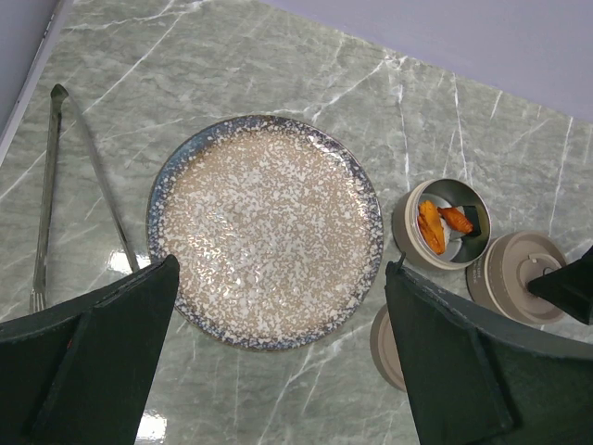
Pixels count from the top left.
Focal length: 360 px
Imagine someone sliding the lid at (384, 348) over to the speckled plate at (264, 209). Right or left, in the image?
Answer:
left
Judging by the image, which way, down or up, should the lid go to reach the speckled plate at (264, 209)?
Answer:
up
